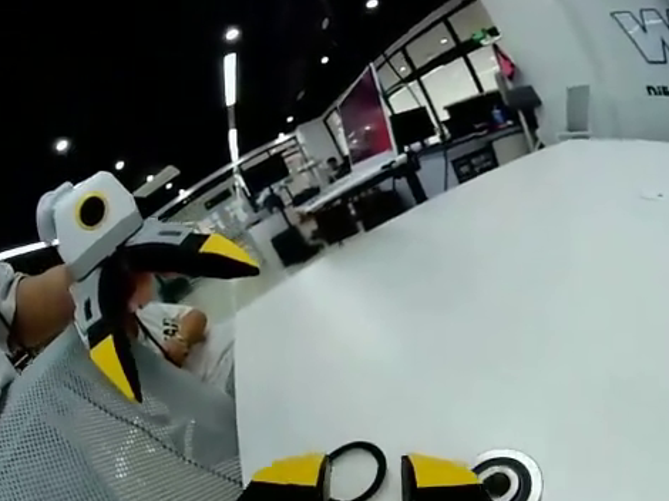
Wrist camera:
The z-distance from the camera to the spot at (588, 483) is 67 millimeters.
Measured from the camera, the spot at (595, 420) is 92 millimeters away.
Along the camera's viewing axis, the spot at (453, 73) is 2922 millimeters out.
